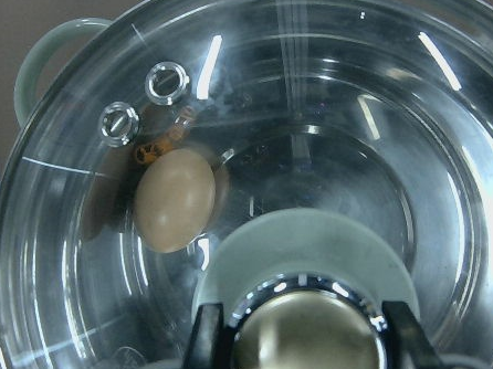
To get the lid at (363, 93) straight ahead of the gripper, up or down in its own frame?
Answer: up
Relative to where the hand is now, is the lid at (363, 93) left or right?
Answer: right
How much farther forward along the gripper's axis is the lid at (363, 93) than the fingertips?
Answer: 10.4 cm
